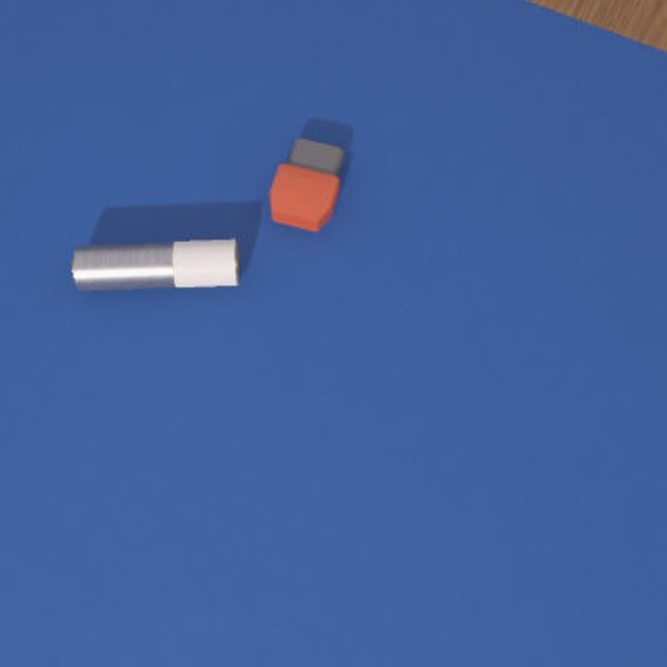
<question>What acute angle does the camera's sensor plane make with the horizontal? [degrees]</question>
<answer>23</answer>
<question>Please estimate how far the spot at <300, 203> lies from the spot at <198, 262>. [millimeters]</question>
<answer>39</answer>
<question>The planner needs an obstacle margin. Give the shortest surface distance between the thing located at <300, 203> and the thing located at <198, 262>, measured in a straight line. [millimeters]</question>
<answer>15</answer>
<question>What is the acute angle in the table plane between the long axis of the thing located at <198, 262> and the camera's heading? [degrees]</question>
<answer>88</answer>
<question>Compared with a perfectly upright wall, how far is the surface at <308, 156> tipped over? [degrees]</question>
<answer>90</answer>
